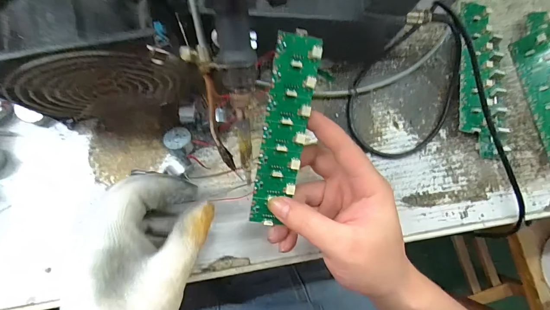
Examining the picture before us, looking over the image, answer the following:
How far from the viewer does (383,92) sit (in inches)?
12.34

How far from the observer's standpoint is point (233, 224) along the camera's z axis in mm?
277

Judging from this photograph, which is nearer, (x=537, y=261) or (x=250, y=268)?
(x=250, y=268)

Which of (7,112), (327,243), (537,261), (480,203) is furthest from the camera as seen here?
(537,261)

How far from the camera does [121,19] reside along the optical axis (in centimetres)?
18.5

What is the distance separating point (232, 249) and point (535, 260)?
665 mm

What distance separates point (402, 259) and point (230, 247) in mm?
142

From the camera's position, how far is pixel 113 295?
182mm

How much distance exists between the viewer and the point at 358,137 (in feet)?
0.988

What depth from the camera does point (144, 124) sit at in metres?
0.283

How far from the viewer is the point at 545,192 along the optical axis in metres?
0.312

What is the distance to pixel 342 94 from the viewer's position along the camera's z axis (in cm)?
30.3

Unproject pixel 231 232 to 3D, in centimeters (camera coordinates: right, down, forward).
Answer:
(-3.9, 6.9, 27.8)

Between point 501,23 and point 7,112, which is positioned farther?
point 501,23

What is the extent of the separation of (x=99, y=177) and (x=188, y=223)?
116mm

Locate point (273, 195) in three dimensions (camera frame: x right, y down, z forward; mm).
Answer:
(-1, 30, 236)

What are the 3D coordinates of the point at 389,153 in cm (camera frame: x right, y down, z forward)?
(11.2, -0.2, 30.5)

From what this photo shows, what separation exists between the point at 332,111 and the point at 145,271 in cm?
21.2

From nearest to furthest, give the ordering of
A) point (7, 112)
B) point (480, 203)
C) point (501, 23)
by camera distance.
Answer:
point (7, 112) → point (480, 203) → point (501, 23)

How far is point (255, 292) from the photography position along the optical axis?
0.440m

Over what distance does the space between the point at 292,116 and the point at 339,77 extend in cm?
11.3

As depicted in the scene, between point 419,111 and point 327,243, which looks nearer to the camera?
point 327,243

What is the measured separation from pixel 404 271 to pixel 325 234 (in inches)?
2.72
